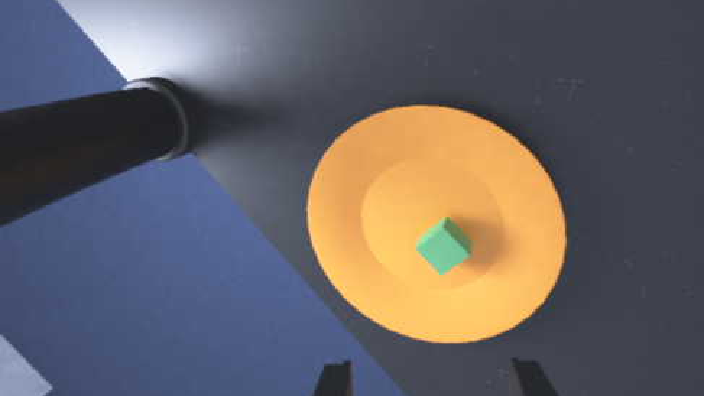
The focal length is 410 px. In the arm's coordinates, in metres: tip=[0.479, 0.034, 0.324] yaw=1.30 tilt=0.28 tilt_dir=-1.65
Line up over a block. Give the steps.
Block: pixel (444, 246)
Going straight down, the gripper lands at: (484, 151)
Error right in the picture ~ -0.030 m
Error up in the picture ~ -0.089 m
Picture right, in the arm's axes = (cos(yaw), sin(yaw)) = (cos(1.30), sin(1.30)) = (0.267, 0.964)
Picture up, in the arm's axes = (-sin(yaw), cos(yaw)) = (-0.964, 0.267)
Move = error right * picture right + error up * picture up = -0.030 * (0.267, 0.964) + (-0.089) * (-0.964, 0.267) = (0.078, -0.053) m
Target = tip + move = (0.479, 0.034) + (0.078, -0.053) = (0.557, -0.019) m
Distance to move = sqrt(0.078**2 + (-0.053)**2) = 0.094 m
Lined up before the move (within 0.02 m)? 0.094 >= 0.02, so no
